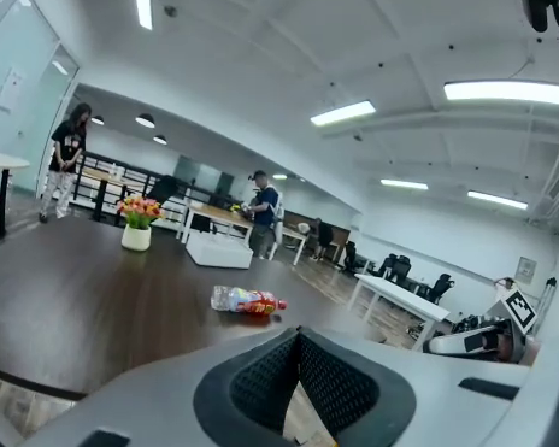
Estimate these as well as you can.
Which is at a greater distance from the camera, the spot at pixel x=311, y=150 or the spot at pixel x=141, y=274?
the spot at pixel x=311, y=150
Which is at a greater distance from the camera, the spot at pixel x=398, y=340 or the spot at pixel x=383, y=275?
the spot at pixel x=383, y=275
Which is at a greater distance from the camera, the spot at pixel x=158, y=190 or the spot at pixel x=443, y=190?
the spot at pixel x=443, y=190
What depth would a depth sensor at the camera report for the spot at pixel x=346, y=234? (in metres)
about 6.31 m
